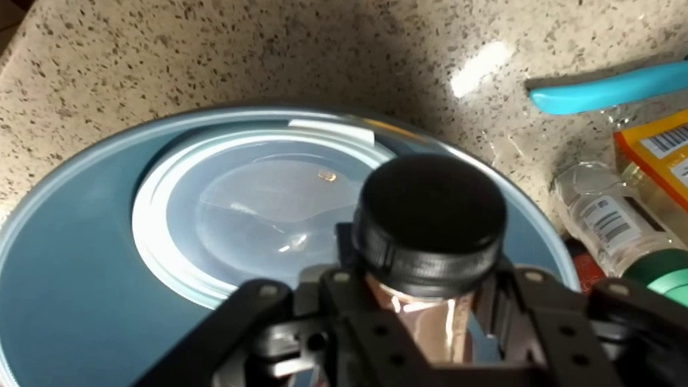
Query: Depth comparison between the bowl at (72,302) and the black cap at (431,226): which is farther?
A) the bowl
B) the black cap
Result: A
Query: What's the camera's distance to the spot at pixel (521,223)?
A) 33.9 centimetres
B) 22.4 centimetres
Result: B
Query: Is the spot at pixel (152,17) more remote from the camera than the spot at pixel (204,278)?
A) Yes
B) No
Result: B
Query: Which is at less depth: the spot at pixel (193,52) or the spot at pixel (284,113)?
A) the spot at pixel (284,113)
B) the spot at pixel (193,52)
Result: A
Query: Work out how far the spot at pixel (591,48) is from the camera's viewpoint.
A) 52.5 centimetres
B) 29.7 centimetres
Result: B
Query: From where this photo was taken, how far away is the spot at pixel (685,237)?
A) 97.6 centimetres
B) 26.7 centimetres
C) 41.1 centimetres
D) 63.3 centimetres
Result: B
Query: Could you tell me how far apart the bowl at (72,302) and the spot at pixel (685,237) really are?
A) 33.1 centimetres
B) 54.3 centimetres
Result: A
